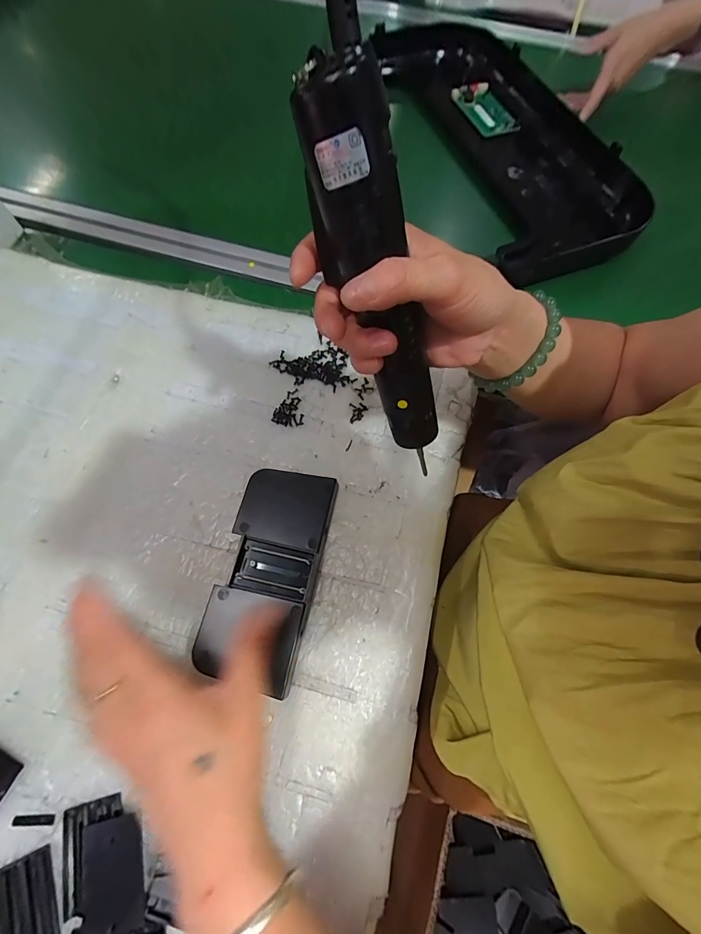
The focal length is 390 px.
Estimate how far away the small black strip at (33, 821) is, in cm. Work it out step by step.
Edge pixels: (11, 821), (55, 819)
True size across the line of sight ~ 2.9 cm
Apparent size = sqrt((55 - 11)**2 + (821 - 819)**2) = 44 px
Distance from the camera = focal length * true size / apparent size = 390 * 2.9 / 44 = 25.7 cm
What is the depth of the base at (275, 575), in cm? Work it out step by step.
Edge pixels: (330, 478), (270, 697)
True size across the line of sight ~ 18.1 cm
Apparent size = sqrt((330 - 270)**2 + (697 - 478)**2) = 227 px
Distance from the camera = focal length * true size / apparent size = 390 * 18.1 / 227 = 31.1 cm
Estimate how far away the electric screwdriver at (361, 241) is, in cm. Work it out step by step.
Edge pixels: (355, 49), (425, 473)
True size across the line of sight ~ 23.8 cm
Apparent size = sqrt((425 - 355)**2 + (473 - 49)**2) = 430 px
Distance from the camera = focal length * true size / apparent size = 390 * 23.8 / 430 = 21.6 cm
